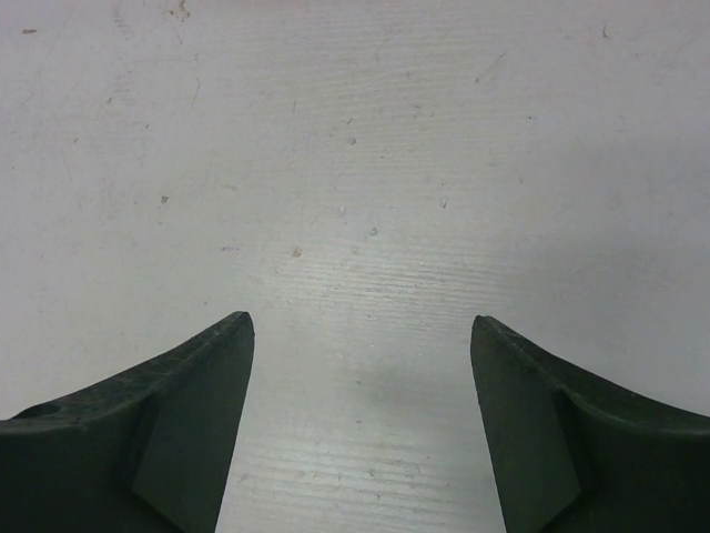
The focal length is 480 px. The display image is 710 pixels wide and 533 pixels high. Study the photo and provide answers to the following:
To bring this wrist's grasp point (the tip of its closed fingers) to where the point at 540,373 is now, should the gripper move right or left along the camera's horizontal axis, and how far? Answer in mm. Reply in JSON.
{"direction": "right", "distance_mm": 35}

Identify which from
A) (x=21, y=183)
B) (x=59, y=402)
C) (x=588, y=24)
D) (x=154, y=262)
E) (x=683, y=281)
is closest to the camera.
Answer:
(x=59, y=402)

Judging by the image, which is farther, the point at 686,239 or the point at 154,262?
the point at 154,262

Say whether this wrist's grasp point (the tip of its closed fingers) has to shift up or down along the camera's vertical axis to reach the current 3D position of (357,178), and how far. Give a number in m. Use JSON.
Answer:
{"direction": "up", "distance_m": 0.065}

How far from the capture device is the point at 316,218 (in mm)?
259

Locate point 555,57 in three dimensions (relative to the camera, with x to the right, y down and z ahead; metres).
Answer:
(0.101, -0.105, 0.238)

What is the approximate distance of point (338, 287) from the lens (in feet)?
0.82

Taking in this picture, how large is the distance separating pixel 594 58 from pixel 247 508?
0.28 meters

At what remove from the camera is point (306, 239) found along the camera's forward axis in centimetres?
25.8

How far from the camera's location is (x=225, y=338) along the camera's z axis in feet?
0.40

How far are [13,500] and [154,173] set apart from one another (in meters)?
0.27

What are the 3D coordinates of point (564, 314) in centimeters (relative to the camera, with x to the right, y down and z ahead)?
(9.5, 2.2, 21.6)

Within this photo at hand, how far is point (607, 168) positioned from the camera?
0.22 metres

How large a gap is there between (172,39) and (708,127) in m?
0.31

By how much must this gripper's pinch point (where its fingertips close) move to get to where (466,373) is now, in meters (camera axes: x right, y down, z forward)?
(0.050, 0.032, 0.074)

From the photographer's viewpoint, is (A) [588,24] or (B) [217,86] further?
(B) [217,86]

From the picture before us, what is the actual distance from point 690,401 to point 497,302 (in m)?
0.09

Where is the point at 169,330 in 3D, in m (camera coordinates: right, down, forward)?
(-0.104, 0.036, 0.272)

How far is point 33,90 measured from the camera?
33.6 centimetres

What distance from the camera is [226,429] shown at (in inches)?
4.82

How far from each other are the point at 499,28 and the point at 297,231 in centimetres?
15.1

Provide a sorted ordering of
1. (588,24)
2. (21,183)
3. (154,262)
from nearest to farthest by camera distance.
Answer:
(588,24), (154,262), (21,183)

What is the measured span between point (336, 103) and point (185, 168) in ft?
0.32

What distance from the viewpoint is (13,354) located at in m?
0.30

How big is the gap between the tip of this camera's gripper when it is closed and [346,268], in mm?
101

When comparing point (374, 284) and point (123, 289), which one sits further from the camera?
point (123, 289)

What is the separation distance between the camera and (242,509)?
0.24m
